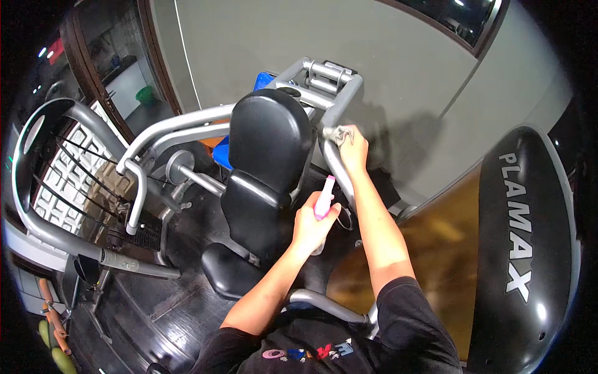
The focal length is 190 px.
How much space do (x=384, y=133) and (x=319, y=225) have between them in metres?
0.915

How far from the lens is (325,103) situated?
22.96 inches

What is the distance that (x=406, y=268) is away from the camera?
30.3 centimetres

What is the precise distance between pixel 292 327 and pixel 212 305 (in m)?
1.141

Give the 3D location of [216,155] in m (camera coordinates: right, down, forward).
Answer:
(-0.563, -0.287, 1.233)

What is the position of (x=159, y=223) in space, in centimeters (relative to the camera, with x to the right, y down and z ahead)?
(-108.0, 20.9, 120.5)

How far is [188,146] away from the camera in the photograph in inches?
73.12

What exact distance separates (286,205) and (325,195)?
0.288 meters

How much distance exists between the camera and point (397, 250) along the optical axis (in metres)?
0.323

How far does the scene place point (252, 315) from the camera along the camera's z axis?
1.019 feet

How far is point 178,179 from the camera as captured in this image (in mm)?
1215

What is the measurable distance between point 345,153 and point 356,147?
0.032 m

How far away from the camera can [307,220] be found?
37.2 cm

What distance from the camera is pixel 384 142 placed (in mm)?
1059

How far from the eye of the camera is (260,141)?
1.644 feet

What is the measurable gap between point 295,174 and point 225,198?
1.161 ft

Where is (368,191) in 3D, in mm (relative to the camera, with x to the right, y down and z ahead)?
(157, -12, 403)
